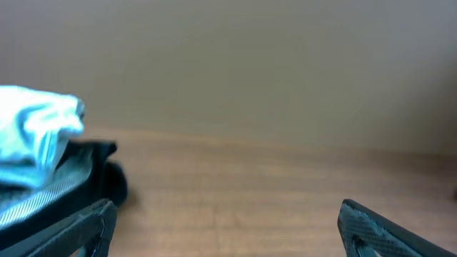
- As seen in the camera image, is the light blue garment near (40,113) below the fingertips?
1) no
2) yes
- 1
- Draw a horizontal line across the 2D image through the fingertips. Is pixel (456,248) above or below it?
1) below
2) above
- 1
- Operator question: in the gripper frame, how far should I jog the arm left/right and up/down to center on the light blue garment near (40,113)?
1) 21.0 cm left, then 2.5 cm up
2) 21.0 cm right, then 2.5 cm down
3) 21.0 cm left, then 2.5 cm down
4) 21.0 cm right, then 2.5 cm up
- 3
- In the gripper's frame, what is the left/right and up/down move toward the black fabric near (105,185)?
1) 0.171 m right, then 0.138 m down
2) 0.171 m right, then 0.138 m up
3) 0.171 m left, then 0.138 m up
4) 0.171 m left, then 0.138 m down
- 4
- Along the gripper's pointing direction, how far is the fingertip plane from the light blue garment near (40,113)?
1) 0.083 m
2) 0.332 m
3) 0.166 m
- 3
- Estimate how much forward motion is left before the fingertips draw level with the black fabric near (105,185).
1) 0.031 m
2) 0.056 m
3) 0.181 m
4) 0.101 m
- 3
